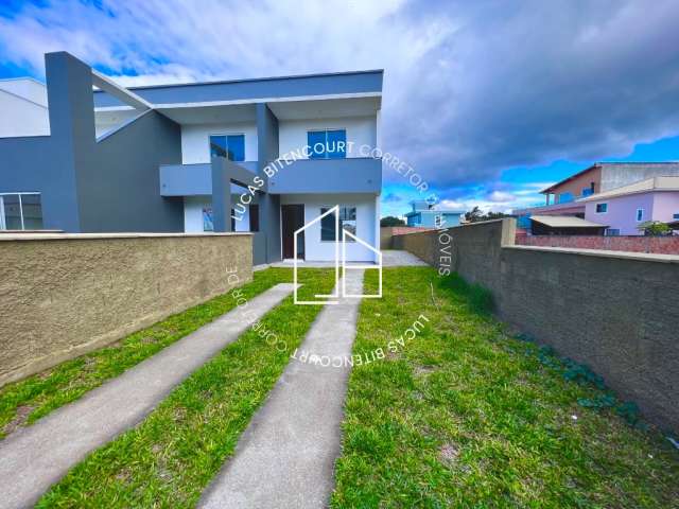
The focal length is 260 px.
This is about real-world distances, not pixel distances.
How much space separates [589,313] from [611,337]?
1.06ft

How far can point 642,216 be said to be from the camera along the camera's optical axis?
20.4 m

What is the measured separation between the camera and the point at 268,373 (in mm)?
2811

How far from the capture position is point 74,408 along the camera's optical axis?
2.18 m

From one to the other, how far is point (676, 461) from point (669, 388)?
1.60ft

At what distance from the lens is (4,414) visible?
208 cm

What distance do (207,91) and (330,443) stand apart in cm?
1294

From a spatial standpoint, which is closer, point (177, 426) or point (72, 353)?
point (177, 426)

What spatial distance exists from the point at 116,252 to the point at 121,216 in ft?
23.2

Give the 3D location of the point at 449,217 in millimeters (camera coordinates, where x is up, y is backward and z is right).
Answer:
(5230, -37062, 15691)

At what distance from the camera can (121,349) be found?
10.9ft

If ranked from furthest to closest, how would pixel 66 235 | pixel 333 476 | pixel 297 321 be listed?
pixel 297 321
pixel 66 235
pixel 333 476

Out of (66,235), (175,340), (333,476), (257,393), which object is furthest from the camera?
(175,340)

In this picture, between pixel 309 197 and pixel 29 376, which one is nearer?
pixel 29 376

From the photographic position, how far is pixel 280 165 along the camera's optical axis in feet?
34.9

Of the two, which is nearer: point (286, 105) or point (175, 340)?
point (175, 340)

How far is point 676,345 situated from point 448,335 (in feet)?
7.03

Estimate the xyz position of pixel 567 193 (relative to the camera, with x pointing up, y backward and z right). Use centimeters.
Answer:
(850, -3612, 3170)

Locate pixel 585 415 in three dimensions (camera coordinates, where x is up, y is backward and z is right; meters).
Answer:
(-1.31, -2.12, 2.00)

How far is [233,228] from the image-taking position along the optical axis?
38.1 feet

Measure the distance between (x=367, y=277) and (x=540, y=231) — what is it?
71.6 feet

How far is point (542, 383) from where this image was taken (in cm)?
258

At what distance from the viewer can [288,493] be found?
1.51m
